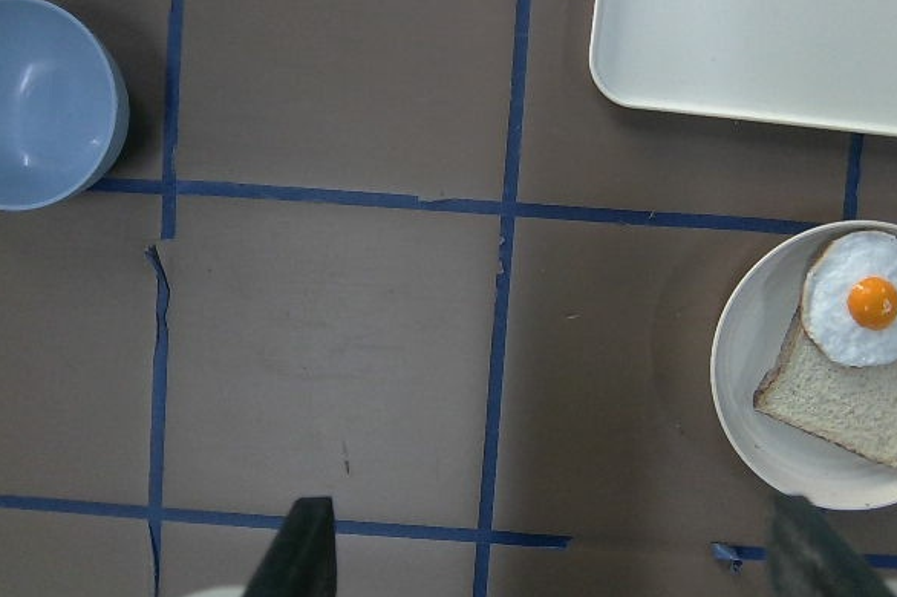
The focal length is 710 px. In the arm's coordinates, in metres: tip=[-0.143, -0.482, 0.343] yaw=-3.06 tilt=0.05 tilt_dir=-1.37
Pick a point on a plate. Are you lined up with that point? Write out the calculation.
Plate: at (796, 463)
Going straight down, the gripper lands at: (510, 313)
Error right in the picture ~ 0.202 m
Error up in the picture ~ -0.107 m
Picture right, in the arm's axes = (cos(yaw), sin(yaw)) = (cos(-3.06), sin(-3.06)) = (-0.997, -0.082)
Picture up, in the arm's axes = (-sin(yaw), cos(yaw)) = (0.082, -0.997)
Move = error right * picture right + error up * picture up = 0.202 * (-0.997, -0.082) + (-0.107) * (0.082, -0.997) = (-0.210, 0.090) m
New position = tip + move = (-0.143, -0.482) + (-0.210, 0.090) = (-0.353, -0.392) m
Length of the move = sqrt((-0.210)**2 + 0.090**2) = 0.228 m
Lined up (within 0.02 m)? 0.228 >= 0.02, so no
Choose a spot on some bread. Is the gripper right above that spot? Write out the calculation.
Bread: at (864, 409)
Going straight down, the gripper lands at: (510, 313)
Error right in the picture ~ 0.244 m
Error up in the picture ~ -0.066 m
Picture right, in the arm's axes = (cos(yaw), sin(yaw)) = (cos(-3.06), sin(-3.06)) = (-0.997, -0.082)
Picture up, in the arm's axes = (-sin(yaw), cos(yaw)) = (0.082, -0.997)
Move = error right * picture right + error up * picture up = 0.244 * (-0.997, -0.082) + (-0.066) * (0.082, -0.997) = (-0.249, 0.046) m
New position = tip + move = (-0.143, -0.482) + (-0.249, 0.046) = (-0.392, -0.436) m
Length of the move = sqrt((-0.249)**2 + 0.046**2) = 0.253 m
Lined up (within 0.02 m)? 0.253 >= 0.02, so no
